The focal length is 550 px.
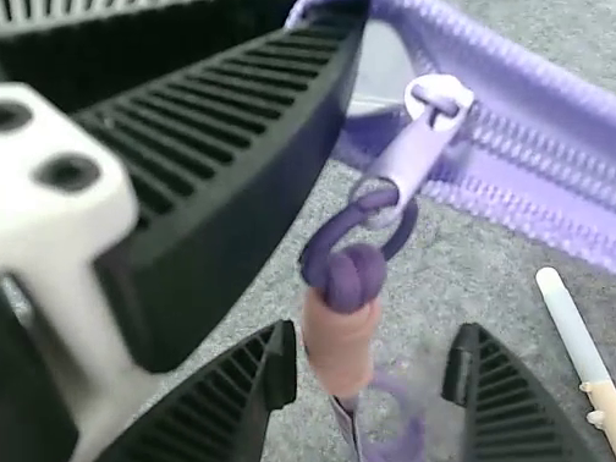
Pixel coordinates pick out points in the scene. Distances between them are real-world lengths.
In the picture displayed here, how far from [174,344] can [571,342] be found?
23.2cm

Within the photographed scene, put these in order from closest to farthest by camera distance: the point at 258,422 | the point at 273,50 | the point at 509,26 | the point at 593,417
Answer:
the point at 273,50 → the point at 258,422 → the point at 593,417 → the point at 509,26

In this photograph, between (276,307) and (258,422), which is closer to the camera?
(258,422)

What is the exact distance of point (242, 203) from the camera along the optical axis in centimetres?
6.3

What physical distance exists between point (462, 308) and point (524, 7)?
266 mm

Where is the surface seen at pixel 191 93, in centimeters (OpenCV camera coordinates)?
(-1.5, -1.8, 7.5)

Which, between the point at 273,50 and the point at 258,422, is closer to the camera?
the point at 273,50

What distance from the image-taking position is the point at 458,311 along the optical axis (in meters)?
0.26

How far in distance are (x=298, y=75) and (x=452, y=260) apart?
21.8 centimetres

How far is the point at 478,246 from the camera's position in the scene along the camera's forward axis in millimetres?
286

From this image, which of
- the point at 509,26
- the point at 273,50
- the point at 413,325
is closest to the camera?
the point at 273,50

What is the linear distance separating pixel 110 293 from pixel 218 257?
1.2 cm

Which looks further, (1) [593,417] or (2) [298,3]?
(1) [593,417]

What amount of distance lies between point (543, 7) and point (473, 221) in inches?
8.49

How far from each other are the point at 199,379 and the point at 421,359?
166 millimetres

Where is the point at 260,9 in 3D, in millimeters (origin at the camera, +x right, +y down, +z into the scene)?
(-8, -37, 93)

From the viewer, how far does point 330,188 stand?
0.32 m

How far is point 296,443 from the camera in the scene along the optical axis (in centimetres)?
23.3

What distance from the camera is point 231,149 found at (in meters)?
0.07

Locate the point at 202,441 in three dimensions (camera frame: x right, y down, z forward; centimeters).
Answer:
(-1.7, 3.5, 9.1)

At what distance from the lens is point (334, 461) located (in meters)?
0.23

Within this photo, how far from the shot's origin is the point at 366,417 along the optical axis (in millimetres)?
238

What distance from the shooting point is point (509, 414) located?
0.10 metres
